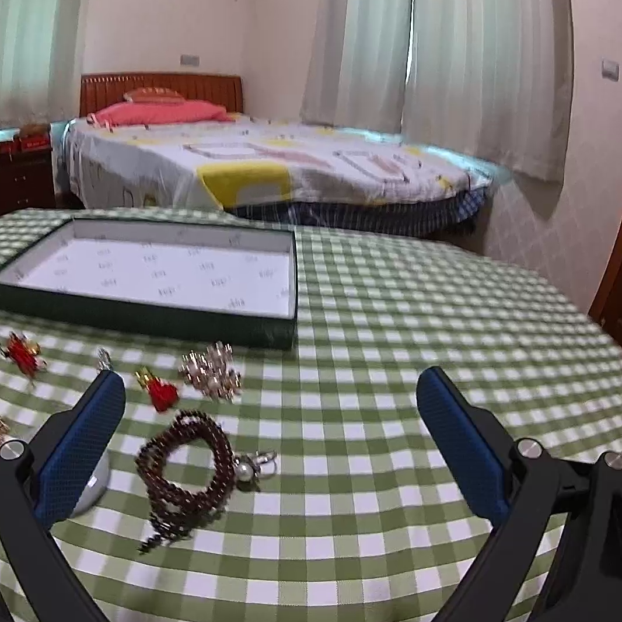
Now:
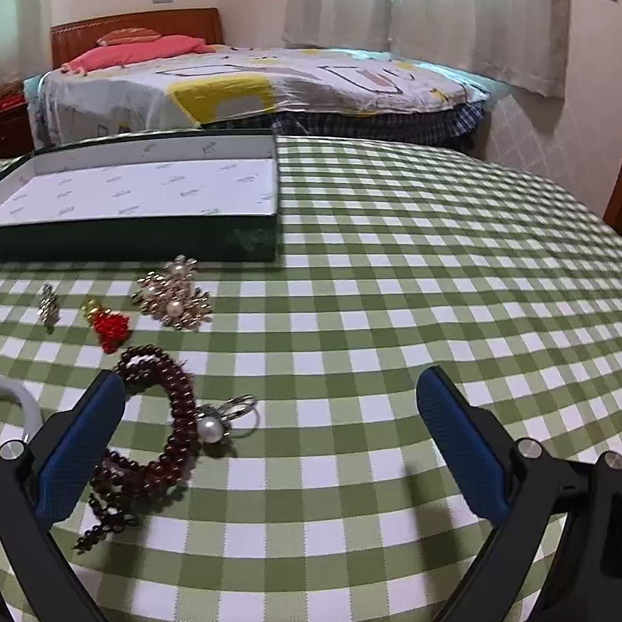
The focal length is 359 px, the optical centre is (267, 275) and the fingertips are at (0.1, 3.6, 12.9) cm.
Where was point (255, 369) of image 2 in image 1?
[274, 432]
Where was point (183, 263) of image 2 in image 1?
[222, 349]
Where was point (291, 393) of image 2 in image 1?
[300, 451]
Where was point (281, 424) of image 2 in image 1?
[292, 472]
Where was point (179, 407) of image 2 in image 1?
[220, 455]
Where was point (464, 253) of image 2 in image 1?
[443, 350]
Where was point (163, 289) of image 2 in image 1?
[206, 368]
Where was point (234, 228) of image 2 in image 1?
[261, 324]
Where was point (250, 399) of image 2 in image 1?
[271, 453]
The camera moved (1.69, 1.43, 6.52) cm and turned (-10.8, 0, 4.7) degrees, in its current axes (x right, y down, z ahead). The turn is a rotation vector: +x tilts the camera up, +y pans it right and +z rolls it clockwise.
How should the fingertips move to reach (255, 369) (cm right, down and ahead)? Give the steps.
In image 1: (274, 432)
Lens distortion: too large to triangulate
Estimated depth ≈ 16.7 cm
Right of the camera = (x - centre x) × depth / focal length = (255 - 267) × 16.7 / 359 = -0.6 cm
Down from the camera = (y - centre y) × depth / focal length = (369 - 275) × 16.7 / 359 = 4.4 cm
Offset = (right, down, depth) - fingertips = (-0.6, 4.4, 16.7) - (0.1, 3.6, 12.9) = (-0.7, 0.8, 3.8) cm
If I closed now, would that point be between the fingertips? no
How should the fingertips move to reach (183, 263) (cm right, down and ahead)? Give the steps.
In image 1: (222, 349)
Lens distortion: small
Without the rotation = (222, 349) rotated by (10.8, 0, -4.7) degrees = (226, 284)
Shift in x = 226 - 183 = 43 px
Pixels from centre = 226 - 267 = -41 px
Depth = (focal length × move right - pixels from centre × move ahead) / shift = (359 × 1.69 - (-41) × 6.52) / 43 = (606.71 - (-267.32)) / 43 = 874.03 / 43 = 20.3 cm
Right of the camera ≈ -4.9 cm
Down from the camera ≈ -0.7 cm
Offset = (right, down, depth) - fingertips = (-4.9, -0.7, 20.3) - (0.1, 3.6, 12.9) = (-5.0, -4.3, 7.4) cm
If I closed now, would that point be between the fingertips? no
